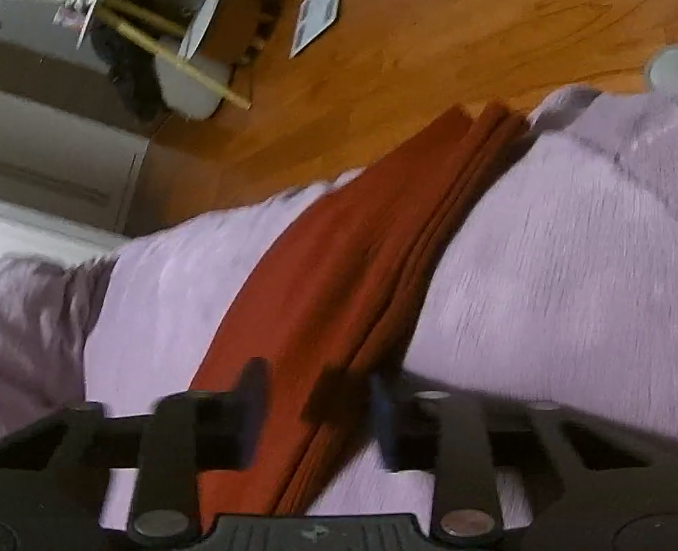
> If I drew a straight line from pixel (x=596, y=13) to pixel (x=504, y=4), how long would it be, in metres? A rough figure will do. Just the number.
0.23
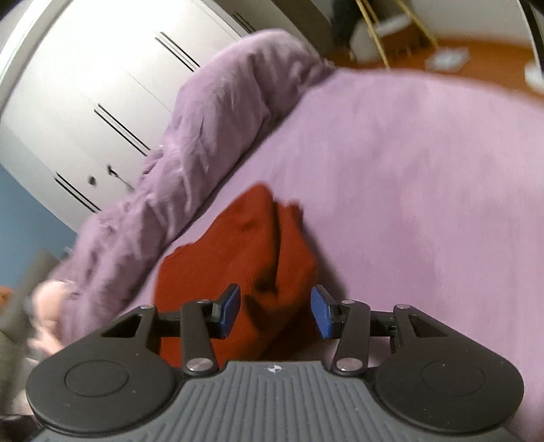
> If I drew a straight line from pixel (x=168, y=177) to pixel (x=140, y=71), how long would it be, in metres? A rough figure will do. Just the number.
1.72
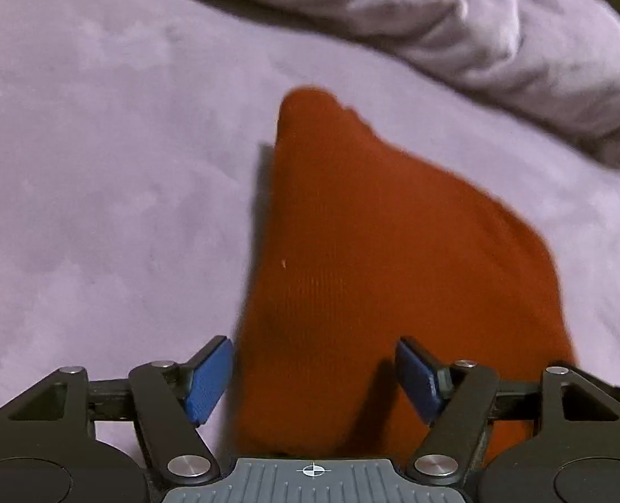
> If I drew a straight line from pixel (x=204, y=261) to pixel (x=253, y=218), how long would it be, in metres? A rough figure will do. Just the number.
0.05
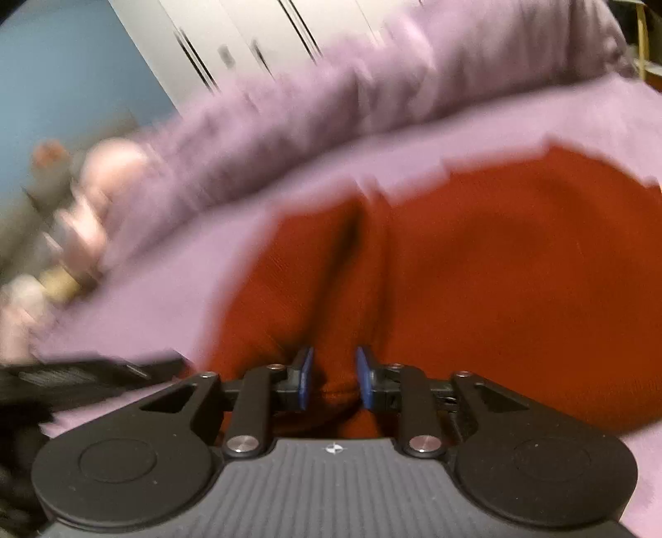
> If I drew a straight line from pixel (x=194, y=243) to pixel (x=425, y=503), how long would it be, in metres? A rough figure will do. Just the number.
0.52
